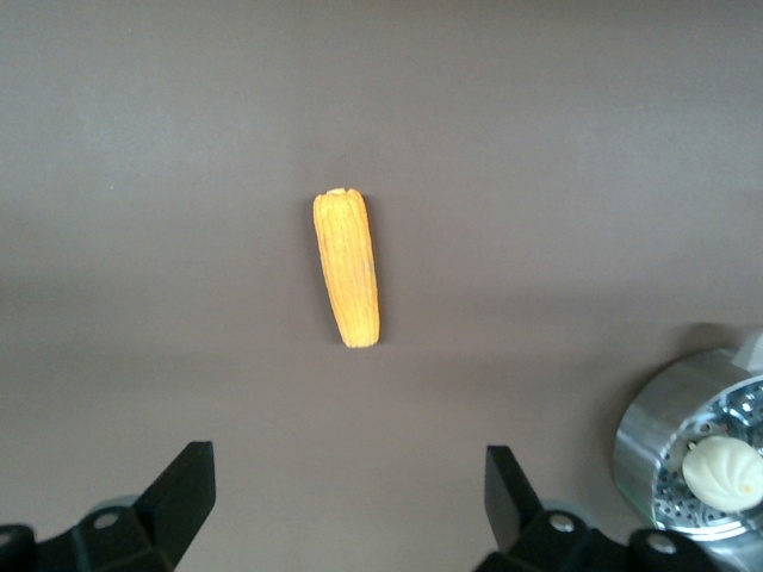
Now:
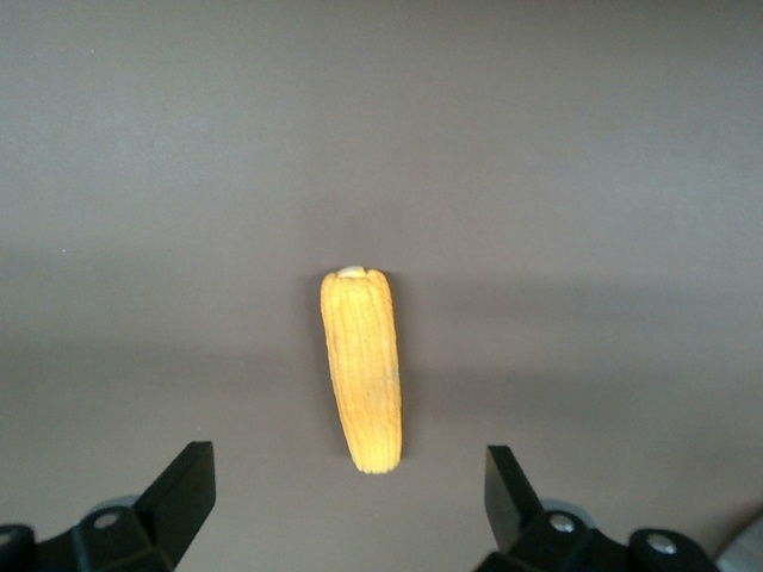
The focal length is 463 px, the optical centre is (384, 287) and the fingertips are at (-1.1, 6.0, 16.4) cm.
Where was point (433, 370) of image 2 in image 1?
[402, 269]
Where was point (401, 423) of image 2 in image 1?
[378, 307]
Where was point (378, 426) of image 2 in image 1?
[360, 307]
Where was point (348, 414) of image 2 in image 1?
[337, 299]
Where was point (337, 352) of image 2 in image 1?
[327, 250]
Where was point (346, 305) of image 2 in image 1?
[332, 213]
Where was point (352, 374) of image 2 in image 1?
[339, 266]
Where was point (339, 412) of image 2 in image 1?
[330, 299]
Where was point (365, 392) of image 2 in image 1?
[349, 280]
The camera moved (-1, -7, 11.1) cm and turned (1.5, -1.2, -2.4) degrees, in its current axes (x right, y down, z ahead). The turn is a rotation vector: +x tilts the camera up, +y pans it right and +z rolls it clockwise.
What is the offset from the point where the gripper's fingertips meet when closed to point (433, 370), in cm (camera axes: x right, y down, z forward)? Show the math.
Same point in image 1: (402, 269)
Lens distortion: small
Corrected for the turn = (402, 269) rotated by (-1.5, 1.2, 2.4) degrees = (412, 282)
Shift in y = 282 − 370 = -88 px
Pixels from centre = 282 − 287 = -5 px
Depth = (focal length × move down − pixels from centre × move ahead) / shift = (463 × (-7) − (-5) × 11.1) / (-88) = (-3241 − (-55.5)) / (-88) = -3185.5 / (-88) = 36.2 cm
Right of the camera = (x − centre x) × depth / focal length = (433 − 384) × 36.2 / 463 = 3.8 cm
Down from the camera = (y − centre y) × depth / focal length = (370 − 287) × 36.2 / 463 = 6.5 cm
Offset = (right, down, depth) − fingertips = (3.8, 6.5, 36.2) − (-1.1, 6.0, 16.4) = (4.9, 0.5, 19.8) cm
Between the fingers? no
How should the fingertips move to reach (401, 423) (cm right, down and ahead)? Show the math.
Same point in image 1: (378, 307)
Lens distortion: small
Corrected for the turn = (378, 307) rotated by (-1.5, 1.2, 2.4) degrees = (387, 319)
Shift in y = 319 − 423 = -104 px
Pixels from centre = 319 − 287 = 32 px
Depth = (focal length × move down − pixels from centre × move ahead) / shift = (463 × (-7) − 32 × 11.1) / (-104) = (-3241 − 355.2) / (-104) = -3596.2 / (-104) = 34.6 cm
Right of the camera = (x − centre x) × depth / focal length = (401 − 384) × 34.6 / 463 = 1.3 cm
Down from the camera = (y − centre y) × depth / focal length = (423 − 287) × 34.6 / 463 = 10.2 cm
Offset = (right, down, depth) − fingertips = (1.3, 10.2, 34.6) − (-1.1, 6.0, 16.4) = (2.4, 4.2, 18.2) cm
Between the fingers? no
